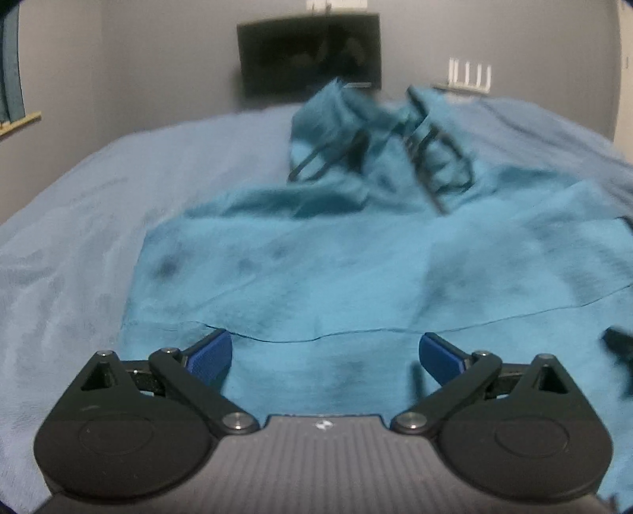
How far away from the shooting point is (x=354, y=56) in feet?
5.047

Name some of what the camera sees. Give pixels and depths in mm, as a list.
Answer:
- teal garment [317,261]: 245 mm
- bed [79,222]: 328 mm

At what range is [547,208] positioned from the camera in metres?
0.286

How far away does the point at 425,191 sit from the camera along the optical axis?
1.066ft

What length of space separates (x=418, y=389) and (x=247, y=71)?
2.109m

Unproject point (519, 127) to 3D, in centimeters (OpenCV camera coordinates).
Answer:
(57.6, -38.9, 61.8)

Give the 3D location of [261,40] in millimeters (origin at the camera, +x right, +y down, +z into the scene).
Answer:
(-366, -1492, 1507)

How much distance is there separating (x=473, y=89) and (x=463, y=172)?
1975 millimetres

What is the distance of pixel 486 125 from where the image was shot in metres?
0.626

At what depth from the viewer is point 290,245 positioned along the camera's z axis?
0.257 meters

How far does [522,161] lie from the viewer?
436mm

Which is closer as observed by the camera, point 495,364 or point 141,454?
point 141,454

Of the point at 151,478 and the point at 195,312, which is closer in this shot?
the point at 151,478

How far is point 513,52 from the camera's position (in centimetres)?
137.4

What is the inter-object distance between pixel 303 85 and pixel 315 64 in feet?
0.561

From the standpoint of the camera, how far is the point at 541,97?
5.011 feet

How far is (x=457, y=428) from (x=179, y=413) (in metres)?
0.065
